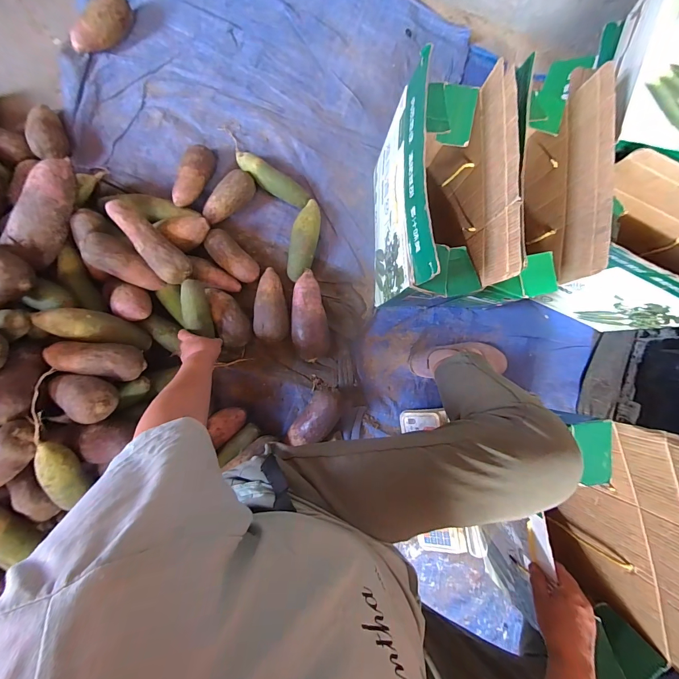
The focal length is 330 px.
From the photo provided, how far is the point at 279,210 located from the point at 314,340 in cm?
33.9

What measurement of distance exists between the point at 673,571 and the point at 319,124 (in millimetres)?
1035

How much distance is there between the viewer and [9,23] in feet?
2.393

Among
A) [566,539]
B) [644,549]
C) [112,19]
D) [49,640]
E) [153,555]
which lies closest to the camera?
[49,640]

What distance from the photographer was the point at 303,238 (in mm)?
744

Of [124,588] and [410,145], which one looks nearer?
[124,588]

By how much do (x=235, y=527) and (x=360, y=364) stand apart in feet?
1.982

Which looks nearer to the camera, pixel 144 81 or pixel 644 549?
pixel 644 549

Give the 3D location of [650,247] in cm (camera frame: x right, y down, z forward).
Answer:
(64.6, -19.1, 68.3)

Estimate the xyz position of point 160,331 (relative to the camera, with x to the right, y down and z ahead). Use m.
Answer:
(-0.374, -0.016, 0.685)

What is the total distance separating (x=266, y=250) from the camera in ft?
2.585

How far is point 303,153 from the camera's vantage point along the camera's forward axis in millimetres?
801

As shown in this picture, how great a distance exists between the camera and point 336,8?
79.3 cm

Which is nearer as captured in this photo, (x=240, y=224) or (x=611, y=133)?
(x=611, y=133)

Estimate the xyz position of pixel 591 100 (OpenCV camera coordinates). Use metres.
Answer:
(0.415, -0.394, 0.542)

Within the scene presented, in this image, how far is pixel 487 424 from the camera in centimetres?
40.6

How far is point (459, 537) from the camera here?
727 mm

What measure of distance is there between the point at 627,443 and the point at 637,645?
306 millimetres

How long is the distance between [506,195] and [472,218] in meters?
0.110

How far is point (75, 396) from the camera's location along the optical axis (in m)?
0.520

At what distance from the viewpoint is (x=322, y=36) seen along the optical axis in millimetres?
797

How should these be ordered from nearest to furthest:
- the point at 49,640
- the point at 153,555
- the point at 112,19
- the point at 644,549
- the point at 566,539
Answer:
the point at 49,640
the point at 153,555
the point at 644,549
the point at 566,539
the point at 112,19

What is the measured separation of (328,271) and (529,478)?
23.30 inches
